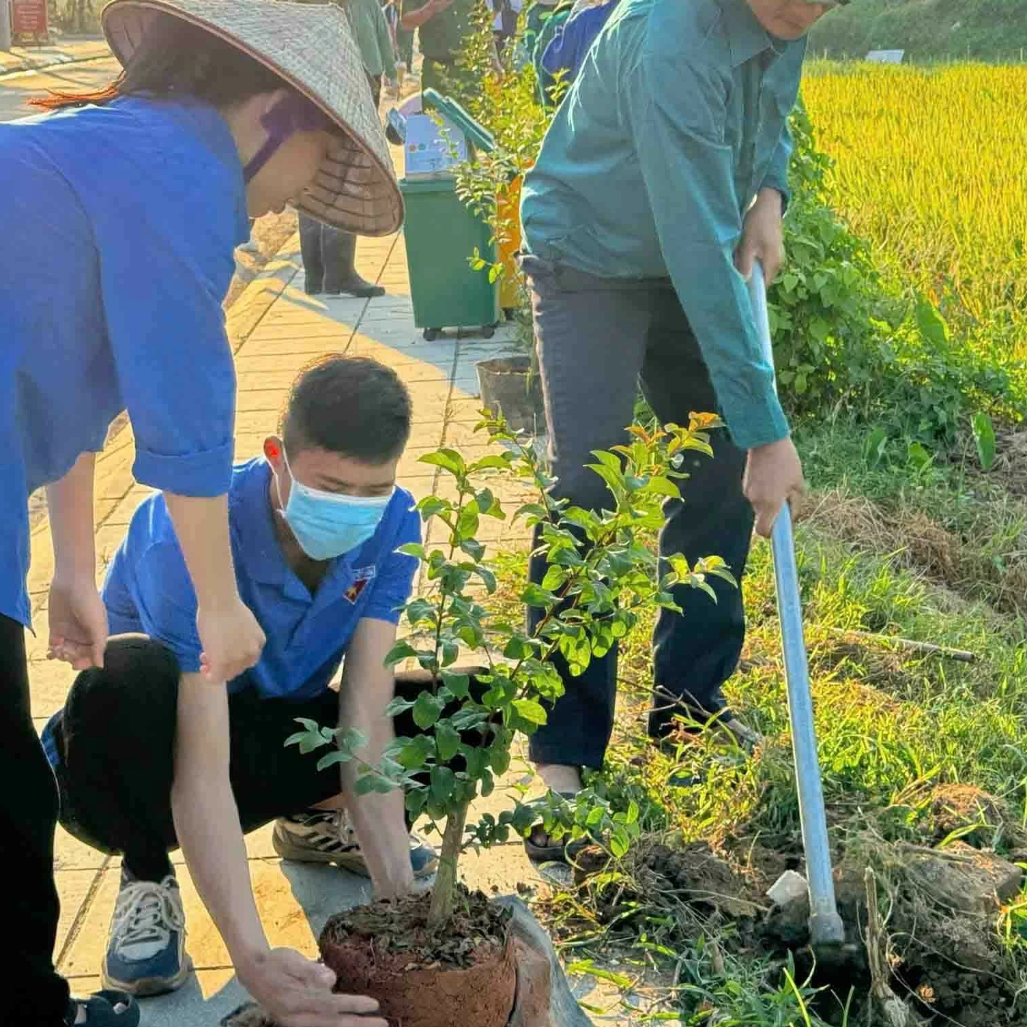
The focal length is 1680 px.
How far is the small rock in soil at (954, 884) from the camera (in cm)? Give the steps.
Edges: (903, 866), (1023, 873)
Actual span ≈ 18.6 cm
Span in pixels = √((1023 − 903)² + (873 − 866)²) = 120 px
Distance = focal length × actual span / span in pixels = 1680 × 18.6 / 120 = 260.4 cm
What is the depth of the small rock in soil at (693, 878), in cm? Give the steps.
Edges: (629, 873), (759, 905)
Actual span ≈ 21.8 cm
Span in pixels = √((759 − 629)² + (905 − 873)²) = 134 px
Distance = focal length × actual span / span in pixels = 1680 × 21.8 / 134 = 273.3 cm
